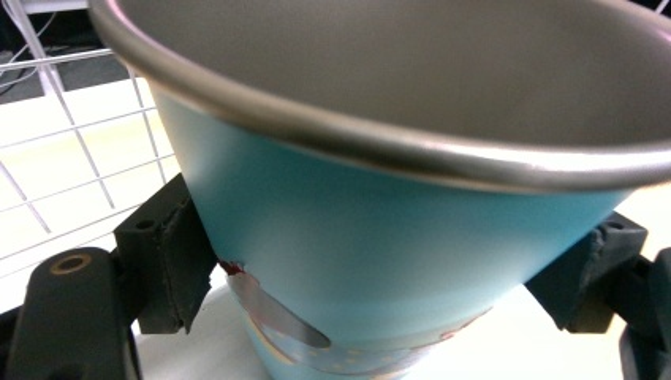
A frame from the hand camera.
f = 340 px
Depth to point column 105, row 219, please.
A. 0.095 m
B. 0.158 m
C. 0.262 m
B. 0.158 m
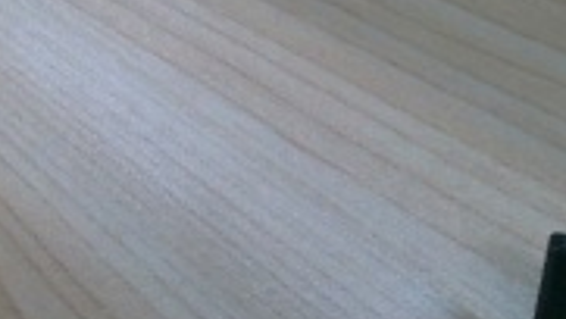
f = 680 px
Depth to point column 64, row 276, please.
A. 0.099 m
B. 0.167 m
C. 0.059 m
A. 0.099 m
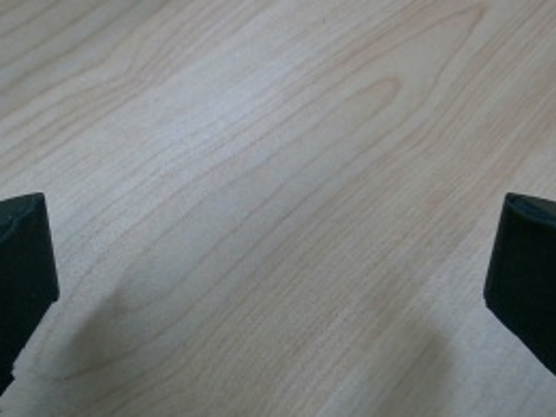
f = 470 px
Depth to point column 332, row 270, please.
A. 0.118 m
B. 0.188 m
A. 0.118 m
